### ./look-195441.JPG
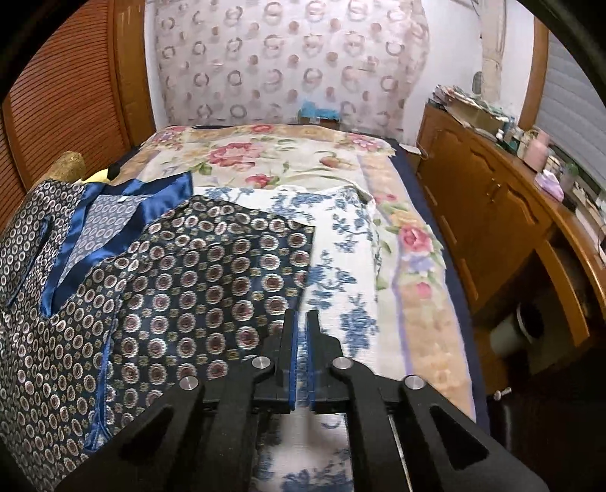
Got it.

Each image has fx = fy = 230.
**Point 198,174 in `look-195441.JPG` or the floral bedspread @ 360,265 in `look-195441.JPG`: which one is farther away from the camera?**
Point 198,174 in `look-195441.JPG`.

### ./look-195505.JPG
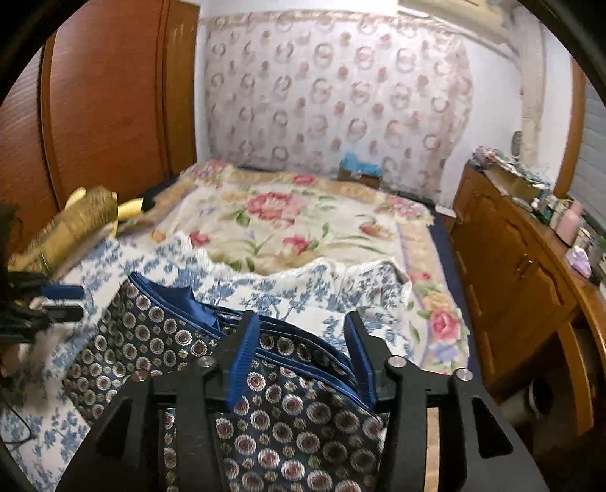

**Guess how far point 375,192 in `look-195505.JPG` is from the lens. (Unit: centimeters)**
121.2 cm.

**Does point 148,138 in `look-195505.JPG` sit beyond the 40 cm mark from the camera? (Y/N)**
Y.

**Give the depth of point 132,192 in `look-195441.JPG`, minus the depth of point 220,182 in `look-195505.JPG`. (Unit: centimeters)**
-91.2 cm.

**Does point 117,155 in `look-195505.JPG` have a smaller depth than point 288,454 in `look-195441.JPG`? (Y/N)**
N.

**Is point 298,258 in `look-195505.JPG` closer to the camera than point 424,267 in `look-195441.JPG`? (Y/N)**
N.

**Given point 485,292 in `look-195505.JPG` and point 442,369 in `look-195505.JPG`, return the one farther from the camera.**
Point 485,292 in `look-195505.JPG`.

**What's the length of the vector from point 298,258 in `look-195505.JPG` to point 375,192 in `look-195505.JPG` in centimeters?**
71.9 cm.

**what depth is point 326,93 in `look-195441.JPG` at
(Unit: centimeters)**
148.4 cm.

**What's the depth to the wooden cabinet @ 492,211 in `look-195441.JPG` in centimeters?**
82.1 cm.

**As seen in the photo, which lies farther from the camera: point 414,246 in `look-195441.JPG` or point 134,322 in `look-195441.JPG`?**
Point 414,246 in `look-195441.JPG`.

